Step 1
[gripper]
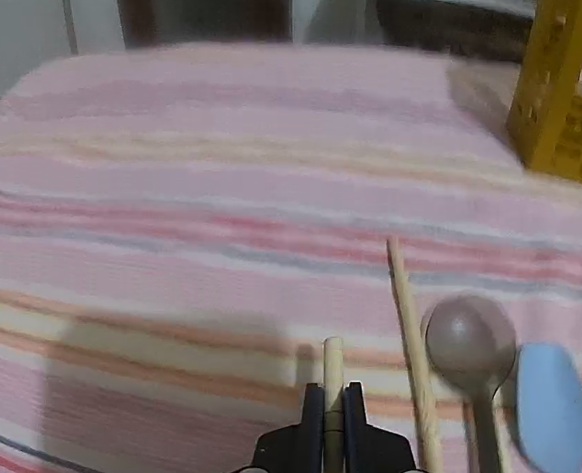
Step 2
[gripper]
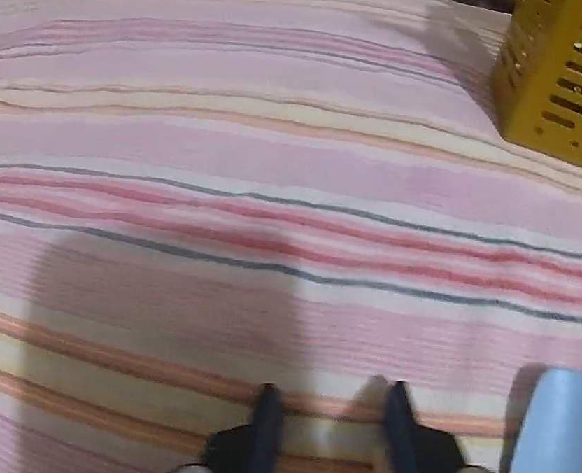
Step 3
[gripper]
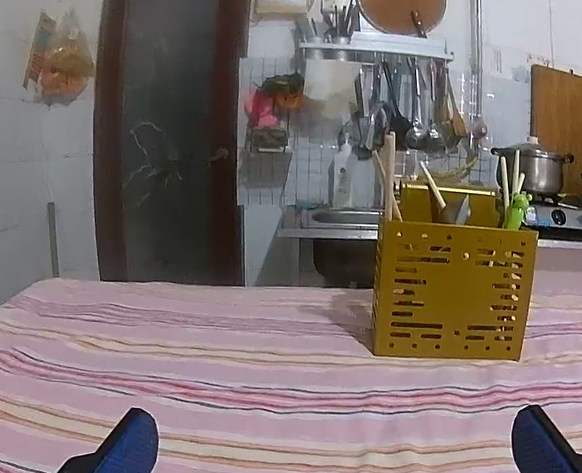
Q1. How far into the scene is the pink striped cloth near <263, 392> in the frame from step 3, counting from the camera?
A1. about 32.3 cm

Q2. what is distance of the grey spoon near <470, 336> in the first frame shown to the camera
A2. about 15.6 cm

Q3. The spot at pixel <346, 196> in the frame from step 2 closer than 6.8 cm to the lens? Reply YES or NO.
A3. NO

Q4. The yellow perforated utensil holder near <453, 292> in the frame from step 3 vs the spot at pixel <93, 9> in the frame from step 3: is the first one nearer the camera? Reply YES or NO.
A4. YES

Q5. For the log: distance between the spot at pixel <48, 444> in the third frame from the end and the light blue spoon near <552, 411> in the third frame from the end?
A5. about 18.4 cm

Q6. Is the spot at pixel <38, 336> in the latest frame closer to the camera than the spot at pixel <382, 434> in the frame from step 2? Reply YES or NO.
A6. NO

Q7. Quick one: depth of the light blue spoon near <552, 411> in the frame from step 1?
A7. about 12.5 cm

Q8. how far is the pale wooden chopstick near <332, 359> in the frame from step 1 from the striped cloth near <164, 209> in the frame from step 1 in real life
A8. about 13.1 cm

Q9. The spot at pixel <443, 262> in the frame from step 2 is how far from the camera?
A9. about 14.9 cm

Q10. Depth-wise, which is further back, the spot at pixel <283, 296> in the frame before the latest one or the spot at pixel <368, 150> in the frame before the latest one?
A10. the spot at pixel <368, 150> in the frame before the latest one

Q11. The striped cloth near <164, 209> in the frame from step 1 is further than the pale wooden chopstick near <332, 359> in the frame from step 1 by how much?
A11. about 9.2 cm

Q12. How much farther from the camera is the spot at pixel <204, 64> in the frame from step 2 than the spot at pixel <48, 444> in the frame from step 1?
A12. 9.8 cm

